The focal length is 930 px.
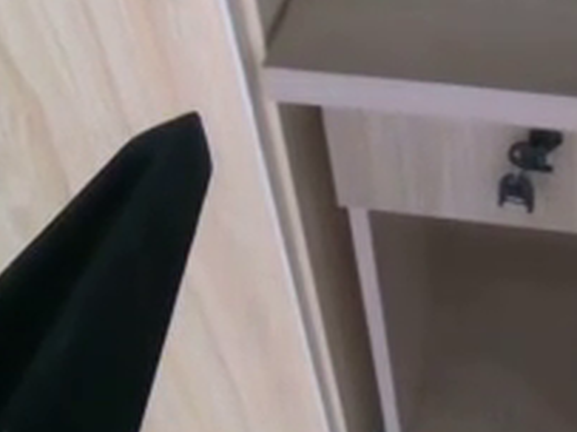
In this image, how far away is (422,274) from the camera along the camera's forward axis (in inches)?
36.01

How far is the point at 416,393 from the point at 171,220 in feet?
2.87

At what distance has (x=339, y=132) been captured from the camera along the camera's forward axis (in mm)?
584

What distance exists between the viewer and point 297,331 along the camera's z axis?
0.76 m

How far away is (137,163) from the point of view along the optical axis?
0.12m

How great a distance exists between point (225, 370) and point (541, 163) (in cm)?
38.5

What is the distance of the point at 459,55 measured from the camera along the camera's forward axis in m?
0.53

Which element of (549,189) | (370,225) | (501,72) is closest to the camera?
(501,72)

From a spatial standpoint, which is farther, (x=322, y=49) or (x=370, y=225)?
(x=370, y=225)

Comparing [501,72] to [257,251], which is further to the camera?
[257,251]

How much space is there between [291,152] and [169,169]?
0.49 meters

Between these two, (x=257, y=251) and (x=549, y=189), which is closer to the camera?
(x=549, y=189)

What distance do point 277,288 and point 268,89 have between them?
0.668 feet

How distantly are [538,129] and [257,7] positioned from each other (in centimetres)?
17.6

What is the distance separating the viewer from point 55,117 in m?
0.63

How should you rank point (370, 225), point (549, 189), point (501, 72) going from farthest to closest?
point (370, 225)
point (549, 189)
point (501, 72)

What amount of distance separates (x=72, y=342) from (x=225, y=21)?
446mm

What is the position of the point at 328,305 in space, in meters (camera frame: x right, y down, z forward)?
(0.036, 0.073, 0.763)

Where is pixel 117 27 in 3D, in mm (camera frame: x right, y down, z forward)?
(-92, -107, 552)

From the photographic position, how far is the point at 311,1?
57.9 centimetres

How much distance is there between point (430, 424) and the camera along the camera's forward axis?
3.166ft

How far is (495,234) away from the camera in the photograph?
107.7cm

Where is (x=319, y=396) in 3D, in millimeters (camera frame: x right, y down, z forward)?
(32, 158, 831)
